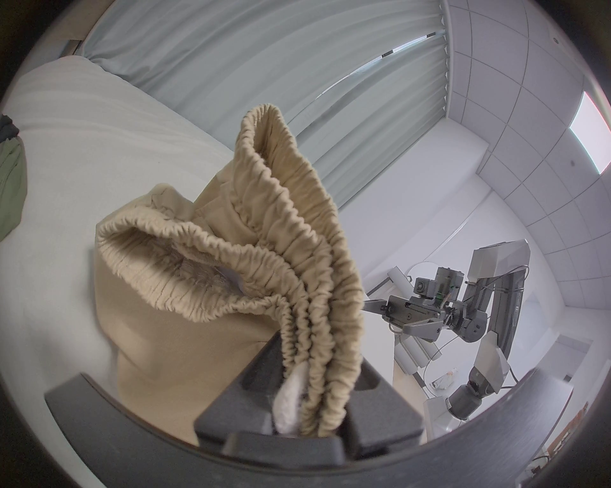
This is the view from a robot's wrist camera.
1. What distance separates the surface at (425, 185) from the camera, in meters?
1.797
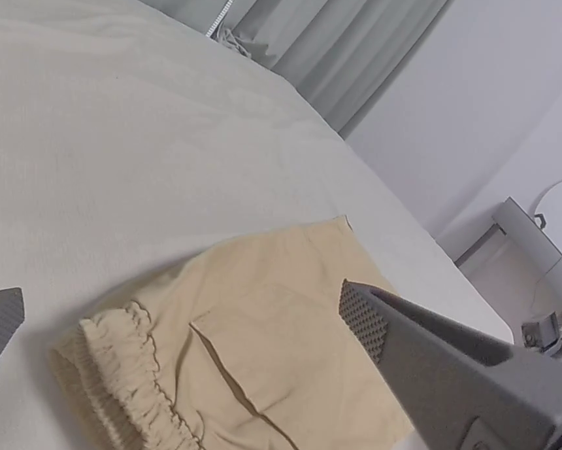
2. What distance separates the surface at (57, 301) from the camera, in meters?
0.177
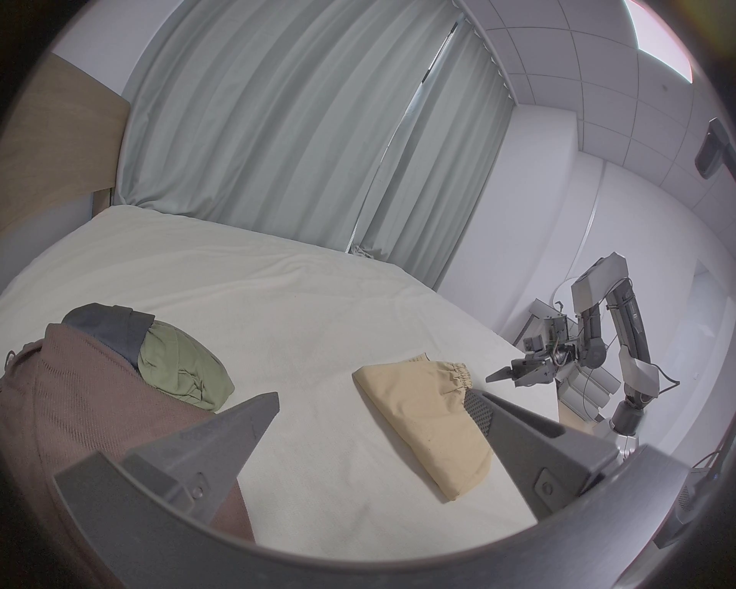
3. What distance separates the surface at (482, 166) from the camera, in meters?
1.698
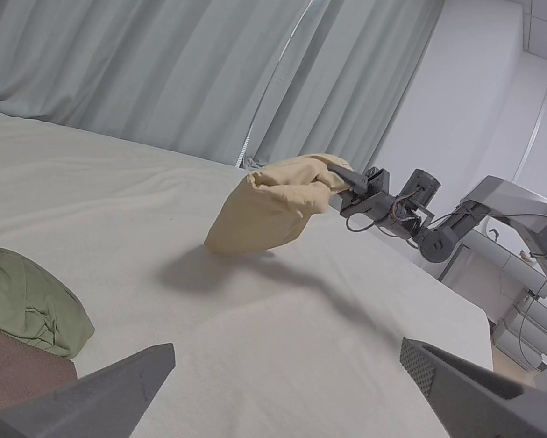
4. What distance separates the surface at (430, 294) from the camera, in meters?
0.781
